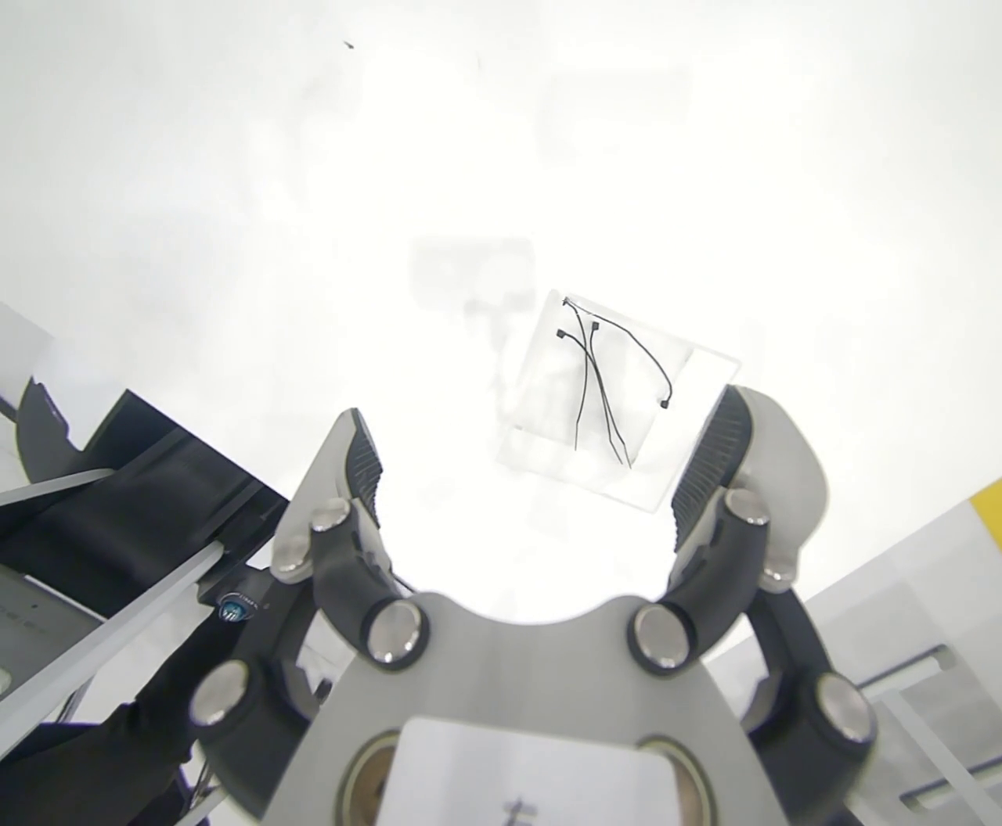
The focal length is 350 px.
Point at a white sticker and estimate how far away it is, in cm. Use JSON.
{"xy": [454, 773], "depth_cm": 4.2}
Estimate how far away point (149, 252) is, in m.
0.188
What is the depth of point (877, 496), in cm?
23.6
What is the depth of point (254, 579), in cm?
63.9
